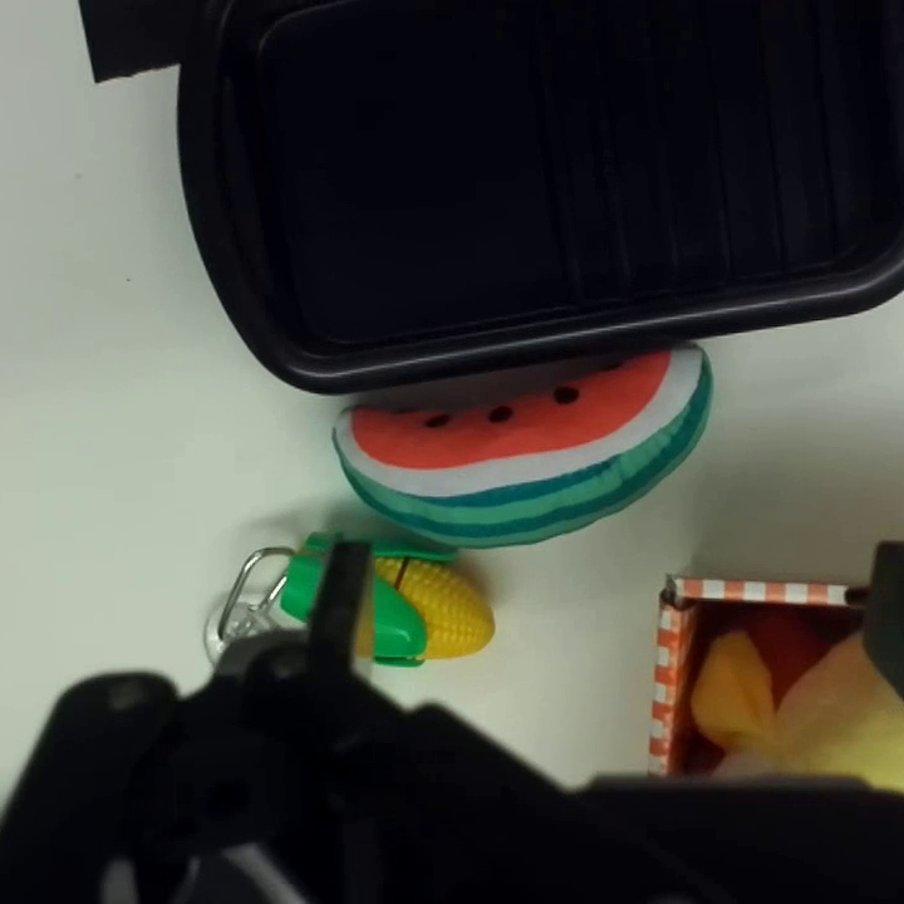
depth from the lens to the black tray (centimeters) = 33.2
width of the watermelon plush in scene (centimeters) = 4.7
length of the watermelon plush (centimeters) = 12.1
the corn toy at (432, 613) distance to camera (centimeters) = 33.1
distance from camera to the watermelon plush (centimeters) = 29.5
